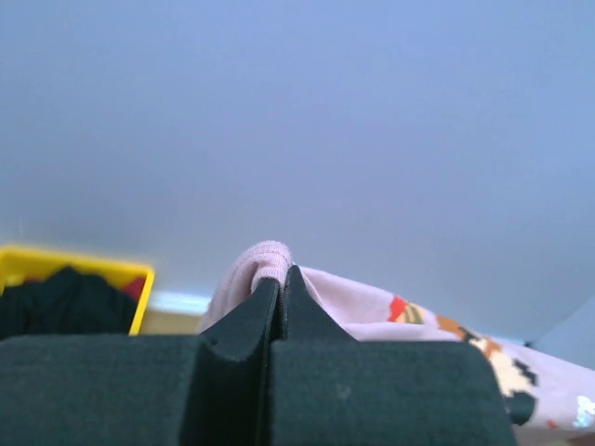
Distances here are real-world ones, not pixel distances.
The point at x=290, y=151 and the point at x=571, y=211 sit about 20.6 in from each other.
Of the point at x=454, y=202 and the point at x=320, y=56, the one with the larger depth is the point at x=454, y=202.
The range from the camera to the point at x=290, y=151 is 21.0 in.
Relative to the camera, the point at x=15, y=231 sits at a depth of 23.1 in.
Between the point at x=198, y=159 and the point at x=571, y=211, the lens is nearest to the point at x=198, y=159.
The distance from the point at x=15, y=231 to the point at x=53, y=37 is 13.2 in.
